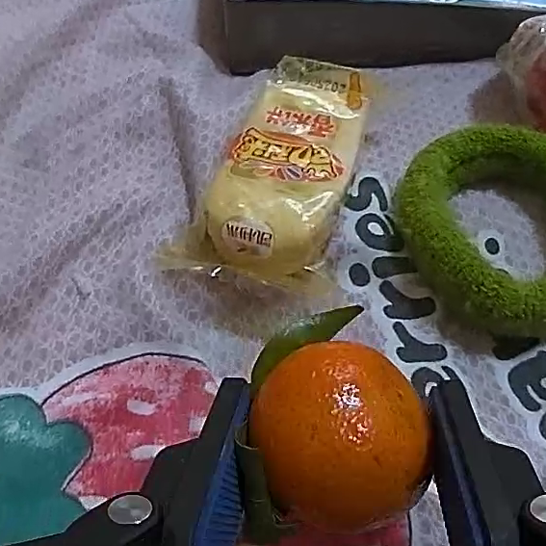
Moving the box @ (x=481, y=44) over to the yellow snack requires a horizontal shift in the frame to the left.
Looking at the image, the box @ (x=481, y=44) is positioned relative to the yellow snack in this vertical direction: up.
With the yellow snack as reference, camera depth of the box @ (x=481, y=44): farther.
